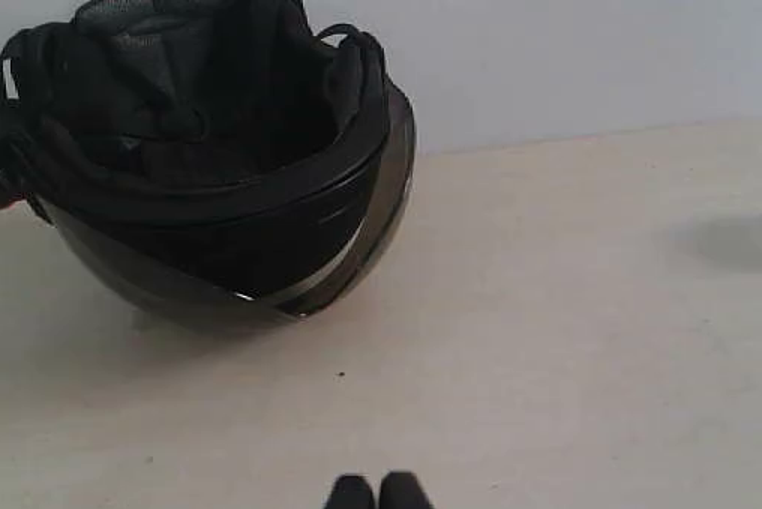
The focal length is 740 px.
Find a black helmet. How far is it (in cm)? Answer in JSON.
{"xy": [201, 165], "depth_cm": 54.5}
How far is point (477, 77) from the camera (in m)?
0.636
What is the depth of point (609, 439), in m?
0.367
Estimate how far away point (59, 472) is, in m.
0.387
